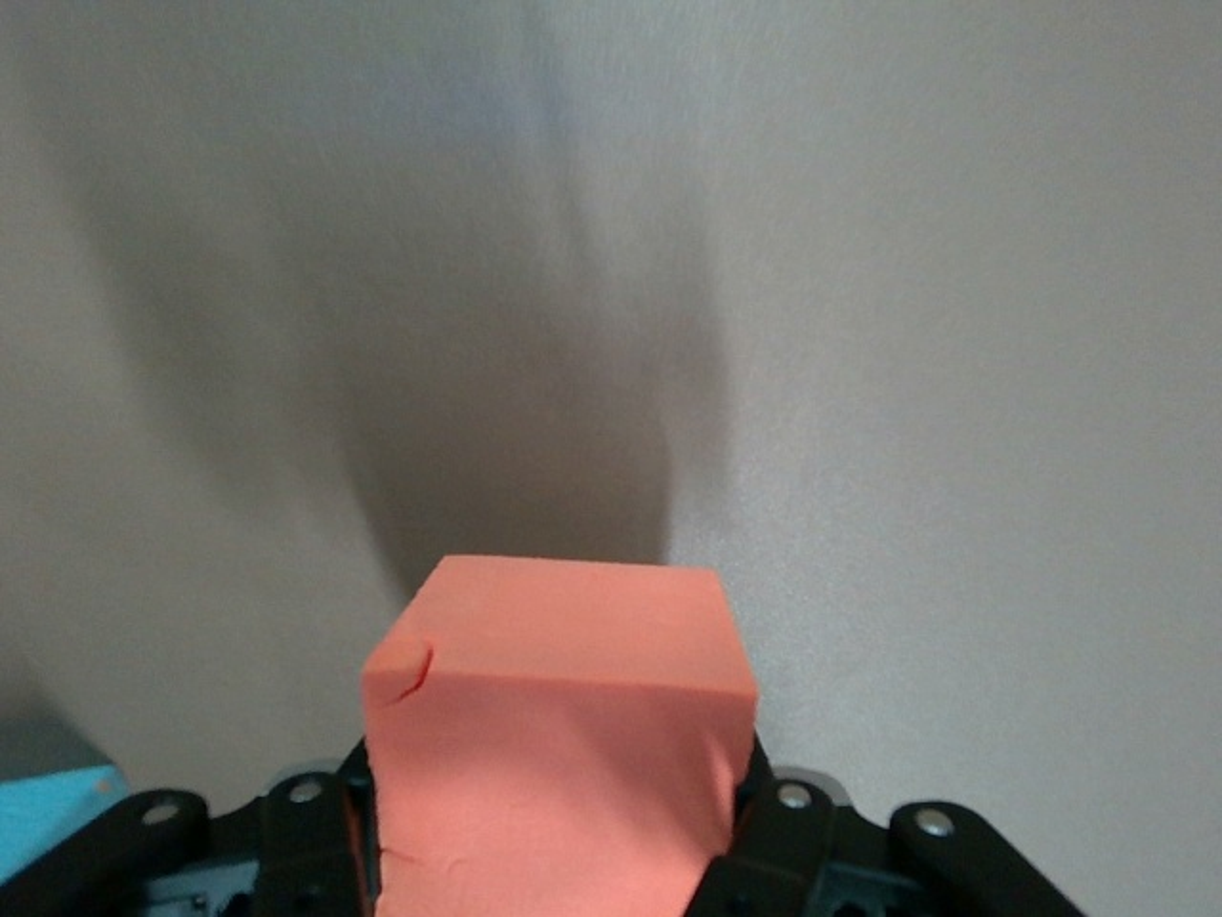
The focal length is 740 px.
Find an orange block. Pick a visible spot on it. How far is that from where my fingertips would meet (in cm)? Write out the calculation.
Where the fingertips would meet: pixel (570, 746), depth ≈ 16.4 cm
Orange block: pixel (562, 705), depth ≈ 11.4 cm
Ahead = object depth - fingertip depth = 11.4 - 16.4 = -5.0 cm
Right of the fingertips ≈ 0.2 cm
Down from the fingertips ≈ -2.5 cm
Straight-line distance = √(ahead² + right² + down²) = √((-5.0)² + 0.2² + (-2.5)²) = 5.6 cm
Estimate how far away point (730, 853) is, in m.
0.10
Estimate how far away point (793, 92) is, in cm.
17.1
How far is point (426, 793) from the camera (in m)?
0.12
